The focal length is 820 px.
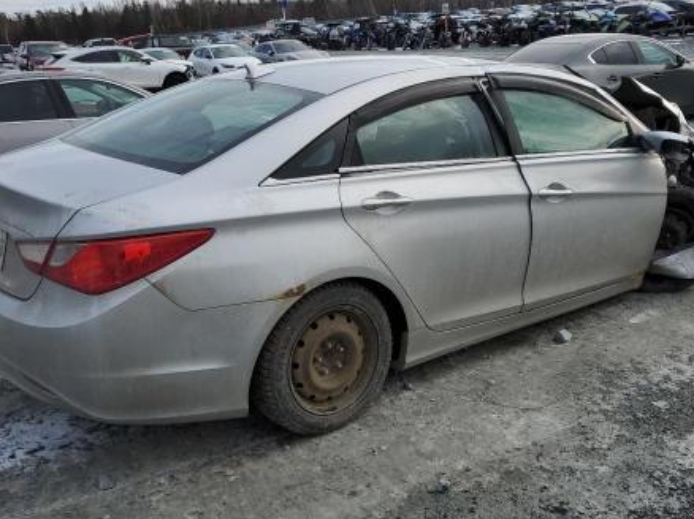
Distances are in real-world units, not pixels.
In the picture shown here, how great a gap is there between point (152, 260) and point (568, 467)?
1.80 m

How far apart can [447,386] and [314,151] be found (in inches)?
53.9

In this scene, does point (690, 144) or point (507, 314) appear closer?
point (507, 314)

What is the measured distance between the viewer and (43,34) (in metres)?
70.7

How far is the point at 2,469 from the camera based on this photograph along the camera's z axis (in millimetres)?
3360

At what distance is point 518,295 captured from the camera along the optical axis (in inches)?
161

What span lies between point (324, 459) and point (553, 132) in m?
2.09

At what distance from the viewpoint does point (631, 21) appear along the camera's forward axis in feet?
122

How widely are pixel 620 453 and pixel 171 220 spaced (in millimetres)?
2009

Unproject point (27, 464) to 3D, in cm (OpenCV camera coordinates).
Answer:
(-131, 84, 339)

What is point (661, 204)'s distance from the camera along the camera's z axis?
15.6ft

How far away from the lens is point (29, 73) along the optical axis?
7720 mm

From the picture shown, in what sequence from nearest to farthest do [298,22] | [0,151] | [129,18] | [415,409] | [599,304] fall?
[415,409] → [599,304] → [0,151] → [298,22] → [129,18]

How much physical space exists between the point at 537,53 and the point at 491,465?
32.3ft

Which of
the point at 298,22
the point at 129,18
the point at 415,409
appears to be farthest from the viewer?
the point at 129,18

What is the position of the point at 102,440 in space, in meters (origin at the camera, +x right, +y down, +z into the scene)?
(-1.06, 0.78, 3.56)

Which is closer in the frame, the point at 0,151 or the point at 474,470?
the point at 474,470

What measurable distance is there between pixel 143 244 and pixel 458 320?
1.61 m

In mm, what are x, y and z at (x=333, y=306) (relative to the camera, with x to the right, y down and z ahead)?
(-55, 191, 3357)

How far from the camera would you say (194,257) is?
2965mm

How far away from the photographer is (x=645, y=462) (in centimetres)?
327

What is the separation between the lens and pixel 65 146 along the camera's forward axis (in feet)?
12.7

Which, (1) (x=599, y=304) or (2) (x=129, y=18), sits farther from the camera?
(2) (x=129, y=18)
